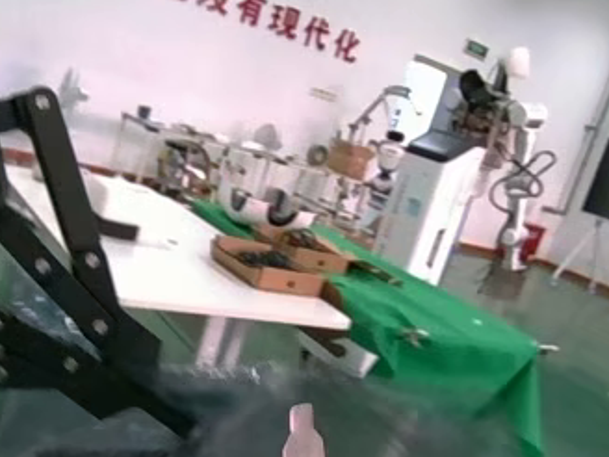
Given 13 ft, is the point at (168, 106) nearer the camera than that?
no

distance camera the point at (62, 156)
0.8 ft

I'd like the distance from the camera to the point at (279, 218).
7.3 ft

Figure out whether the point at (466, 169) or the point at (533, 385) is nearer the camera.
the point at (533, 385)

How far into the scene is the point at (502, 363), counting from the camera?
6.1 ft

Give an estimate of the distance between the point at (279, 218) and the point at (502, 363).
2.6 ft

distance camera the point at (184, 149)
19.4 ft

